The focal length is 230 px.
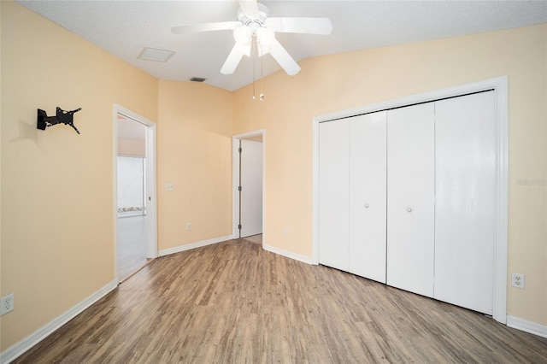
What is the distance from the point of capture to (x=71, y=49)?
2.07 m

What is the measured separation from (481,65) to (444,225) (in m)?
1.44

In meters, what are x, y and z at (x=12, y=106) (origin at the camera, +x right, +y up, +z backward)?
(-1.80, 0.52, -1.59)

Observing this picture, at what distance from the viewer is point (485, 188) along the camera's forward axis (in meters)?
2.00

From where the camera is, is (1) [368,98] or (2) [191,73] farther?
(2) [191,73]

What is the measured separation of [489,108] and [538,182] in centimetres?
69

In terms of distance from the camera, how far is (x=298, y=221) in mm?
3369

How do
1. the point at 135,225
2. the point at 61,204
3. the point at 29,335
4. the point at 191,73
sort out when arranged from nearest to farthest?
the point at 29,335
the point at 61,204
the point at 191,73
the point at 135,225

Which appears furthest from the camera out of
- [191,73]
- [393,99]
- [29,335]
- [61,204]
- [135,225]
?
[135,225]

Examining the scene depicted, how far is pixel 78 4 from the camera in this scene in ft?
5.83

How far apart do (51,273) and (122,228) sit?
4.09 meters

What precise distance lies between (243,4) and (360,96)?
1.71 metres

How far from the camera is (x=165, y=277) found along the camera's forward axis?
2.79m

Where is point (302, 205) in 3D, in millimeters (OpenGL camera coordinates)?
(413, -339, -3324)

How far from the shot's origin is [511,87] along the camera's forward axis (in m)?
1.86

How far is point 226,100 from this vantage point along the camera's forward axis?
4.33m

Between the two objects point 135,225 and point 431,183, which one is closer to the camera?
point 431,183

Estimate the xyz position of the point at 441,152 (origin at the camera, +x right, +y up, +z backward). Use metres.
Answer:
(1.62, 0.28, -2.22)

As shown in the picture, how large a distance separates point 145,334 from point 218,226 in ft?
8.31

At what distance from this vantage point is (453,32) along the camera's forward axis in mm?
2045

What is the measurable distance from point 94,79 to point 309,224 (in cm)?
297

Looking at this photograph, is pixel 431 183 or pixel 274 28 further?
pixel 431 183

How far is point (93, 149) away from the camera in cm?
230
